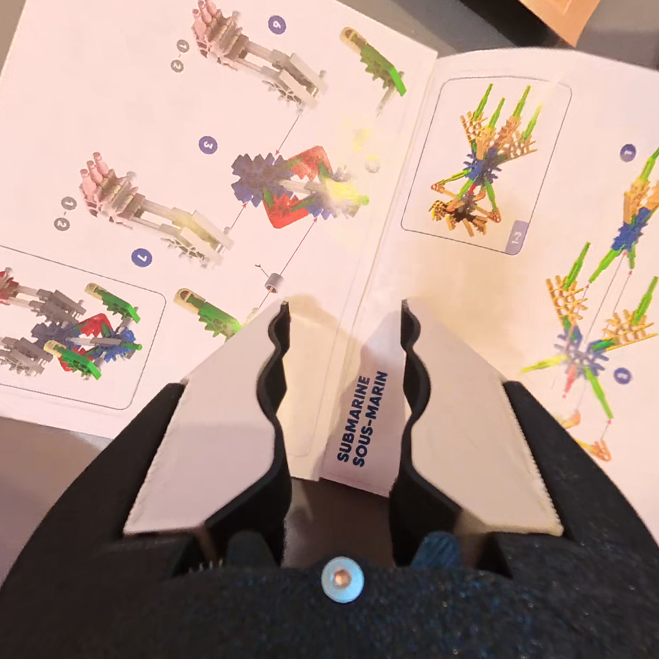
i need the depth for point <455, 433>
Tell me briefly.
Seen from the camera, point <455, 433> lies at a depth of 8 centimetres.
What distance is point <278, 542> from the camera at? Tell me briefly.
The z-distance from the camera to point <278, 542> is 15 centimetres.
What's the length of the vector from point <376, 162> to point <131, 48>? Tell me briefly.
The direct distance between point <376, 162> and point <131, 48> works out to 10 centimetres.
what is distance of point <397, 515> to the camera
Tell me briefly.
The z-distance from the camera to point <397, 515> is 16 centimetres.
